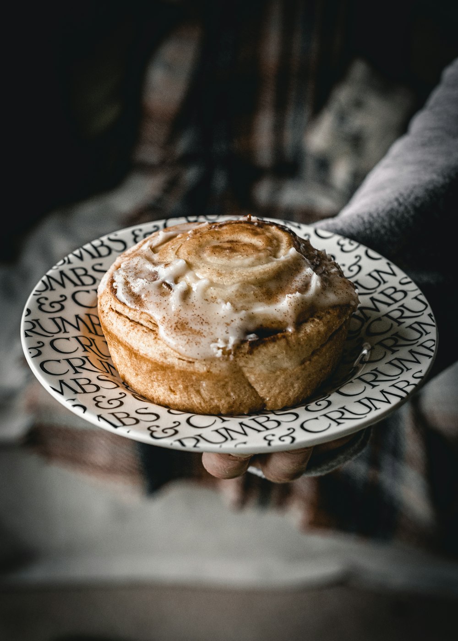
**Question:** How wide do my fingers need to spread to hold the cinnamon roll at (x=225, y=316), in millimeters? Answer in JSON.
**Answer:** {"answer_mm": 119}

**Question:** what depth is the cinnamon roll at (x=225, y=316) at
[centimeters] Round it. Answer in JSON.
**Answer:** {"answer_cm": 35}

